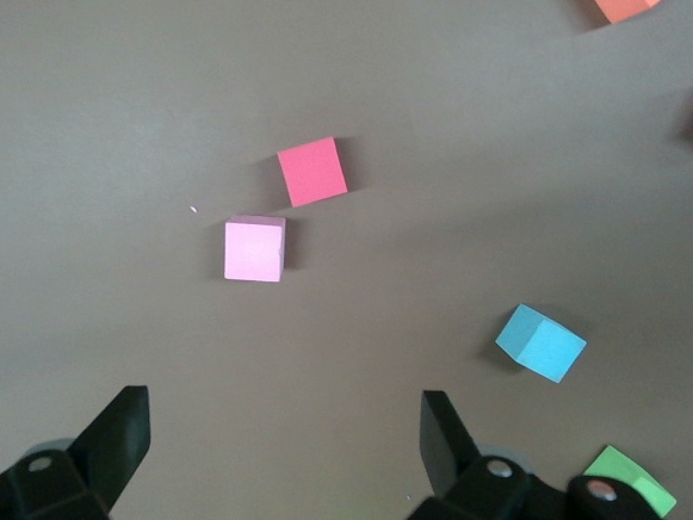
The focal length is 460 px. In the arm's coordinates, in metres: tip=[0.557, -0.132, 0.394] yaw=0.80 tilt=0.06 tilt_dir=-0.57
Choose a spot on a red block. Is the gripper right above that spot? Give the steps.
Red block: pixel (313, 172)
Spot straight below the gripper: (302, 240)
Gap right in the image ~ 0.014 m
Gap up in the image ~ 0.082 m
Image right, in the arm's axes = (cos(yaw), sin(yaw)) = (cos(0.80), sin(0.80)) = (0.697, 0.717)
Image up, in the arm's axes = (-sin(yaw), cos(yaw)) = (-0.717, 0.697)
Move = gap right * image right + gap up * image up = 0.014 * (0.697, 0.717) + 0.082 * (-0.717, 0.697) = (-0.049, 0.067) m
Goal = tip + move = (0.557, -0.132) + (-0.049, 0.067) = (0.508, -0.065) m
Distance to move = sqrt((-0.049)**2 + 0.067**2) = 0.083 m
Lined up (within 0.02 m)? 0.083 >= 0.02, so no
